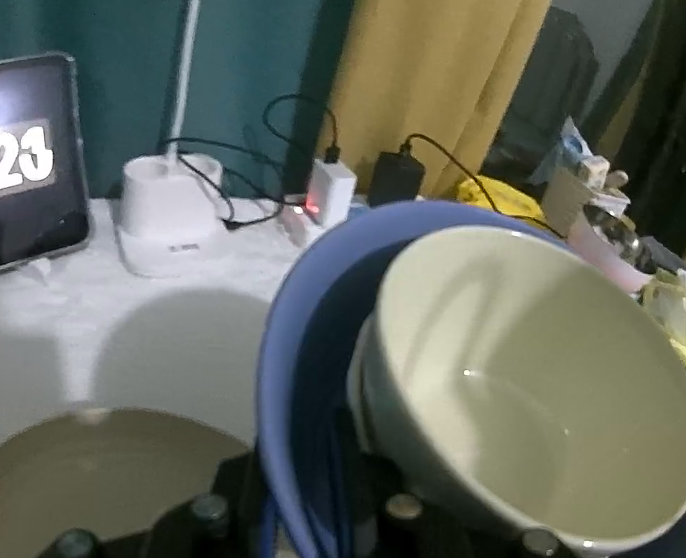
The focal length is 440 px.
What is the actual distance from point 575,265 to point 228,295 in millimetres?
270

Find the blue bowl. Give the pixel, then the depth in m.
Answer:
(287, 351), 0.113 m

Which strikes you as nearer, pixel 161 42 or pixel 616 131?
pixel 161 42

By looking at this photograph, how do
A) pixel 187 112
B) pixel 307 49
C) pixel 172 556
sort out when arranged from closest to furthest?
pixel 172 556
pixel 187 112
pixel 307 49

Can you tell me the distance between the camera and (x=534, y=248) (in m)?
0.159

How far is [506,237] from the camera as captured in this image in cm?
15.7

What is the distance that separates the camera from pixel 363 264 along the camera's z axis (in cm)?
15.0

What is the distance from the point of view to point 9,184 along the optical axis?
0.906 ft

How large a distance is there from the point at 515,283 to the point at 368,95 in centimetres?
32.2

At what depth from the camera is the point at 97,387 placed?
246mm

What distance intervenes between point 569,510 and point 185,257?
1.103ft

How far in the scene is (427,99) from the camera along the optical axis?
0.444 meters

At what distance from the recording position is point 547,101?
1139 millimetres

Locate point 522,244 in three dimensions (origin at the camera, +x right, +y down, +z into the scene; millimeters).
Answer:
(68, -14, 158)

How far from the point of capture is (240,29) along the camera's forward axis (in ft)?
1.156

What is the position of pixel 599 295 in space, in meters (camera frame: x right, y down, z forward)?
(0.103, 0.005, 0.156)

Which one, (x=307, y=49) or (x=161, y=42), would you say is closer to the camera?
(x=161, y=42)

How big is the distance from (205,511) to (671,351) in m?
0.166
